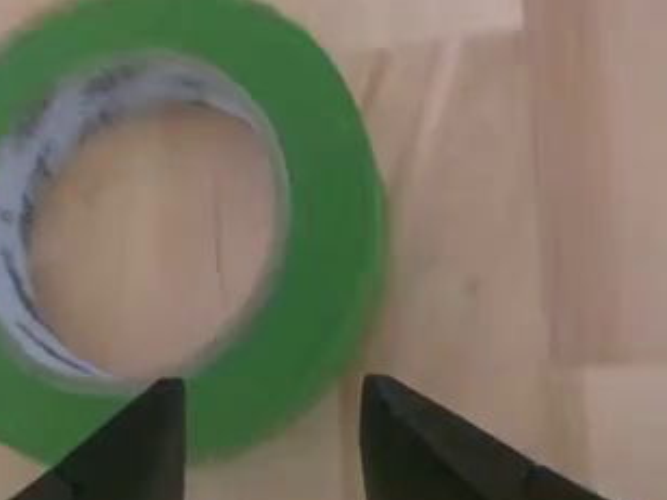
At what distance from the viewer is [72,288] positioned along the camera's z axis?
18.4cm

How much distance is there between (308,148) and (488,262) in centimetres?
4.9

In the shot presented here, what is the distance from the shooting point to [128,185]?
0.614 feet

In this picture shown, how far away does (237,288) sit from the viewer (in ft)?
0.578

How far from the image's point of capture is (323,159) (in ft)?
0.508

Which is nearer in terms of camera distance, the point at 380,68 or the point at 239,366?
the point at 239,366

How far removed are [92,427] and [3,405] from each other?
0.025 metres

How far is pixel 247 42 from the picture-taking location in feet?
0.533

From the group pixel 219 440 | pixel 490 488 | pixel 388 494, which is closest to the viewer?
pixel 490 488

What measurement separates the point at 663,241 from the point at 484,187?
38 mm

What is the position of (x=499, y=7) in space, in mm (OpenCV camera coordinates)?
(38, -57, 179)

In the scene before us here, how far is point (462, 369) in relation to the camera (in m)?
0.164

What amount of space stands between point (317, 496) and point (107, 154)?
0.349ft

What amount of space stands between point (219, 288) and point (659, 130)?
0.105 metres

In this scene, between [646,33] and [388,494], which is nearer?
[388,494]

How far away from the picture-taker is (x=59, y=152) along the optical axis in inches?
7.39

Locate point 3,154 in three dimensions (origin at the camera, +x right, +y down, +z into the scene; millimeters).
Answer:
(-86, -25, 173)

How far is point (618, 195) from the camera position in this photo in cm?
16.6

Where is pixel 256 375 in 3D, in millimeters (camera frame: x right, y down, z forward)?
(-17, 27, 149)

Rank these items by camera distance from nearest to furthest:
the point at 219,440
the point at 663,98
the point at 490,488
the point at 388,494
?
the point at 490,488, the point at 388,494, the point at 219,440, the point at 663,98

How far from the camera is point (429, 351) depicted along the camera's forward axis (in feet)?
0.545

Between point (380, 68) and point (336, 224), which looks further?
point (380, 68)

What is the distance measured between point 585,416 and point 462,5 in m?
0.100
